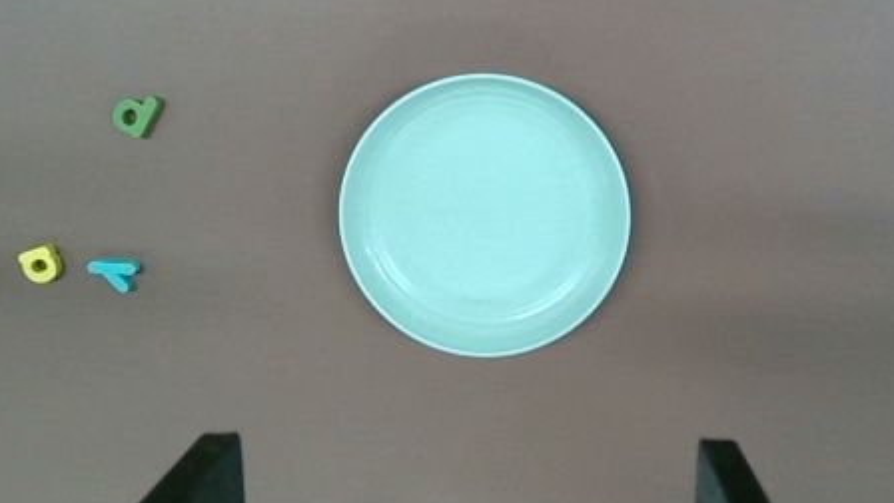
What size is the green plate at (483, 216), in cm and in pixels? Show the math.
True size: about 19.9 cm
Edges: (338, 215), (631, 215)
Apparent size = 631 - 338 = 293 px
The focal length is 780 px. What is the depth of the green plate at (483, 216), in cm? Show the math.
Depth = focal length * true size / apparent size = 780 * 19.9 / 293 = 53.0 cm
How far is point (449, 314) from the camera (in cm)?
55.6
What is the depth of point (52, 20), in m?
0.529
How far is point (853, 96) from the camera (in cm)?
53.3
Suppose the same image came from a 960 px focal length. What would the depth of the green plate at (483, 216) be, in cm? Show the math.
Depth = focal length * true size / apparent size = 960 * 19.9 / 293 = 65.2 cm
